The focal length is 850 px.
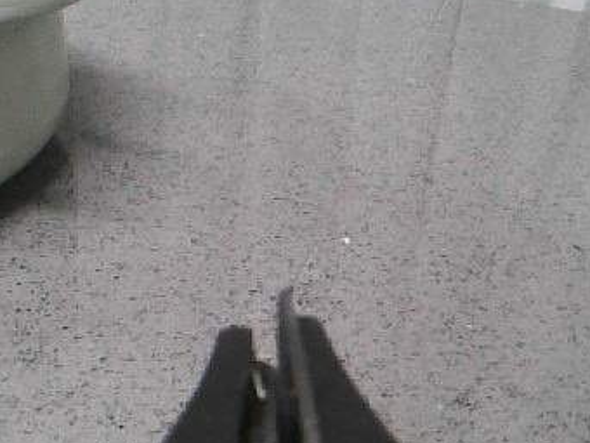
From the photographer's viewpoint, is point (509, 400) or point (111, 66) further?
point (111, 66)

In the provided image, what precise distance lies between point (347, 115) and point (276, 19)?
0.526 ft

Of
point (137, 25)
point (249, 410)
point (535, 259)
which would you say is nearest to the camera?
point (249, 410)

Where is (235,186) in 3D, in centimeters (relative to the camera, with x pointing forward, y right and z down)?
(46.6, -3.3, -1.9)

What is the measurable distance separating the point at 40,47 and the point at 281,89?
0.202 meters

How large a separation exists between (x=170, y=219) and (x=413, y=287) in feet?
0.413

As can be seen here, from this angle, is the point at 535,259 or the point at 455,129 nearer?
the point at 535,259

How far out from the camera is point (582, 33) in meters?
0.693

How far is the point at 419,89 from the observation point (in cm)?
58.7

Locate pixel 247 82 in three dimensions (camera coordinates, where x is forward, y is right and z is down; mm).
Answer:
(572, -32, -94)

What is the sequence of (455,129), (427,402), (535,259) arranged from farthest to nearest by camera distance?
(455,129) → (535,259) → (427,402)

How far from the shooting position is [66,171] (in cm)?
46.3

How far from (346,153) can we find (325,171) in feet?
0.079

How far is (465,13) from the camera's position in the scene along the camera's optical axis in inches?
28.07

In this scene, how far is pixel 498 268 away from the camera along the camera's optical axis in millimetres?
427

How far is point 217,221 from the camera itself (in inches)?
17.19

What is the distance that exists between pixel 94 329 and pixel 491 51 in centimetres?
41.0

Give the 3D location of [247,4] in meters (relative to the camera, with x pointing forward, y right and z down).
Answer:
(0.691, -0.039, -0.178)

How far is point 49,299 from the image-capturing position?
1.237 feet

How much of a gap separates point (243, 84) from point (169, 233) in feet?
0.581

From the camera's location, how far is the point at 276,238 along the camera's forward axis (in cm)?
42.9

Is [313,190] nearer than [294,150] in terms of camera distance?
Yes

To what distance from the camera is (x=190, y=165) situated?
0.478 meters
